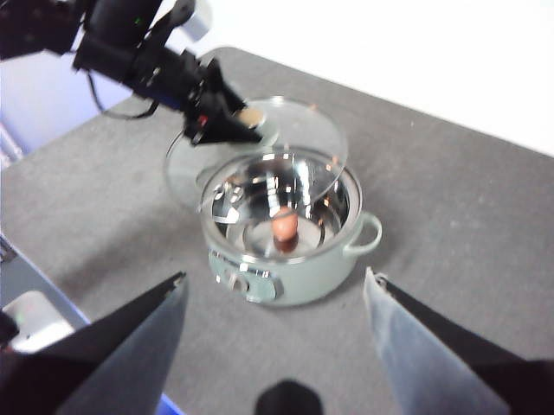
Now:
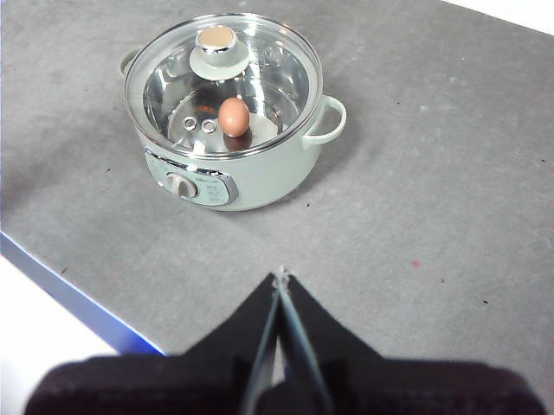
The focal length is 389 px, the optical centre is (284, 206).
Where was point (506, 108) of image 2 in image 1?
[532, 229]
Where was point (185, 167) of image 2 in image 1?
[240, 265]
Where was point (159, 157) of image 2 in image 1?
[218, 255]
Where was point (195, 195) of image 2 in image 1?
[246, 291]
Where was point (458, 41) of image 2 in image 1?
[486, 165]
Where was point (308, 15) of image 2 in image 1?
[351, 136]
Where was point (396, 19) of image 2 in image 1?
[428, 143]
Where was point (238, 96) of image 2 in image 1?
[288, 204]
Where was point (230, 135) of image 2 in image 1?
[280, 239]
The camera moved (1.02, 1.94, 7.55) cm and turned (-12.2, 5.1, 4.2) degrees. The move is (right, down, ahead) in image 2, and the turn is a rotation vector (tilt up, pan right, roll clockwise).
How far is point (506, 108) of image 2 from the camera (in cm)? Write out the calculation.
Match in image 1: (532, 229)
Lens distortion: small
Without the rotation = (532, 229) rotated by (12.2, -5.1, -4.2) degrees = (487, 130)
Parallax in y = 130 − 108 = 22 px
Pixels from centre = 130 − 206 = -76 px
Depth = (focal length × move down − pixels from centre × move ahead) ÷ parallax = (389 × 1.94 − (-76) × 7.55) ÷ 22 = (754.66 − (-573.8)) ÷ 22 = 1328.46 ÷ 22 = 60.4 cm
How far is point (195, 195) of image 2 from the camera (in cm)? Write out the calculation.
Match in image 1: (246, 291)
Lens distortion: small
Without the rotation = (246, 291) rotated by (12.2, -5.1, -4.2) degrees = (215, 211)
Parallax in x = 215 − 195 = 20 px
Pixels from centre = 215 − 284 = -69 px
Depth = (focal length × move right − pixels from centre × move ahead) ÷ parallax = (389 × 1.02 − (-69) × 7.55) ÷ 20 = (396.78 − (-520.95)) ÷ 20 = 917.73 ÷ 20 = 45.9 cm
